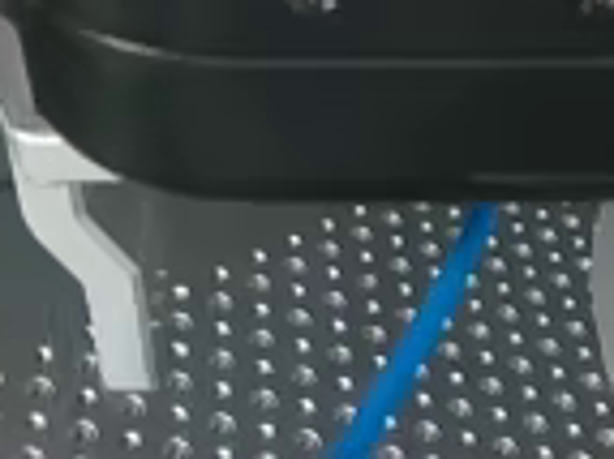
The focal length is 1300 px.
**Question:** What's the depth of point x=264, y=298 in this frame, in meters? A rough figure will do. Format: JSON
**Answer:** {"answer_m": 0.45}

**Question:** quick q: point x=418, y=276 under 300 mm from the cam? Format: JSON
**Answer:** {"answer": false}

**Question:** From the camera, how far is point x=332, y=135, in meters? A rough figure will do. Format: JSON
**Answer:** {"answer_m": 0.09}

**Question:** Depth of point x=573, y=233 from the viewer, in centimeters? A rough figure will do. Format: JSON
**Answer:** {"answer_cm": 55}

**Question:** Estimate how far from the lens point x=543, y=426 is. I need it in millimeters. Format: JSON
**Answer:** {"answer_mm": 450}

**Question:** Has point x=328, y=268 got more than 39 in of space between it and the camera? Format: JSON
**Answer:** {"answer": false}

